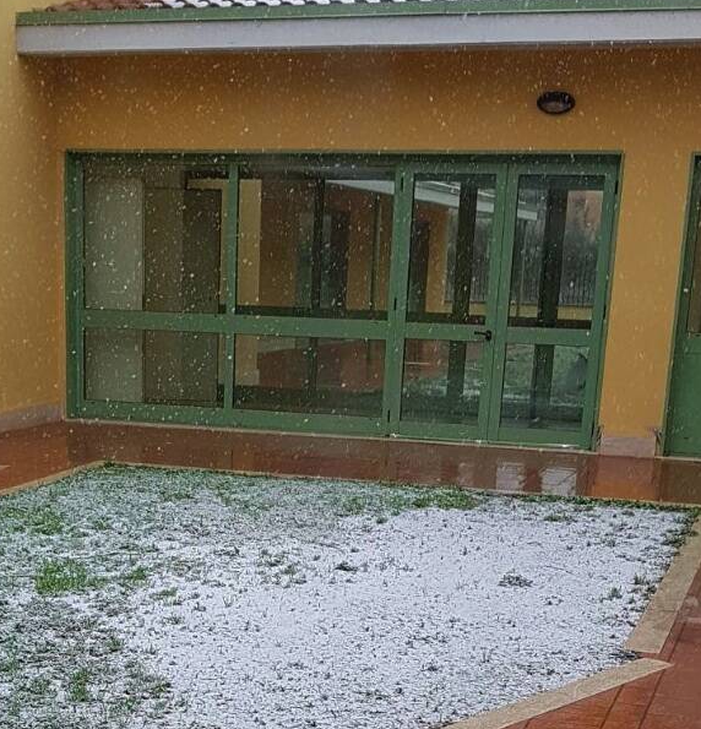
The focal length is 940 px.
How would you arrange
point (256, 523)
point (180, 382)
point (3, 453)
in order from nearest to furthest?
1. point (256, 523)
2. point (3, 453)
3. point (180, 382)

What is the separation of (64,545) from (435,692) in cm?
227

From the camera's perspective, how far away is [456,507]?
18.8 ft

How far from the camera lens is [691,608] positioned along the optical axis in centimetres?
411

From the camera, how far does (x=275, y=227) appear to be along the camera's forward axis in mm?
8096

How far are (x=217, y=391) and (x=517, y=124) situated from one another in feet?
11.3

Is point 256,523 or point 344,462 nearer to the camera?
point 256,523

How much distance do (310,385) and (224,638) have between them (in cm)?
459

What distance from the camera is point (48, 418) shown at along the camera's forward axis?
8439mm

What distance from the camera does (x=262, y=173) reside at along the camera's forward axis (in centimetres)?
809

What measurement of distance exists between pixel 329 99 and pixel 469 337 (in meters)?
2.28

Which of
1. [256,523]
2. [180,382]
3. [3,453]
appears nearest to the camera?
[256,523]

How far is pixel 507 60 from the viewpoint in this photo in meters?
7.32

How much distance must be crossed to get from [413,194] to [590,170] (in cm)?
143

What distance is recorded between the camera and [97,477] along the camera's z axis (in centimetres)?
635

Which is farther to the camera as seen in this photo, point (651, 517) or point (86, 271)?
point (86, 271)

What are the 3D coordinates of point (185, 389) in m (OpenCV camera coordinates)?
(-1.48, 0.22, 8.43)

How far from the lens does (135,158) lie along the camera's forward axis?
27.2 ft

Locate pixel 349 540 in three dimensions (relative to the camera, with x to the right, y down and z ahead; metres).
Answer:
(0.00, 0.93, 4.98)

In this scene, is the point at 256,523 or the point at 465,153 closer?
the point at 256,523

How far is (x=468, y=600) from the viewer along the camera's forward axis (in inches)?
162

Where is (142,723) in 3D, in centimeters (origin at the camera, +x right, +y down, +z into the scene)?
(-65, 113, 297)

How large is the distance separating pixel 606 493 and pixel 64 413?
4921 mm
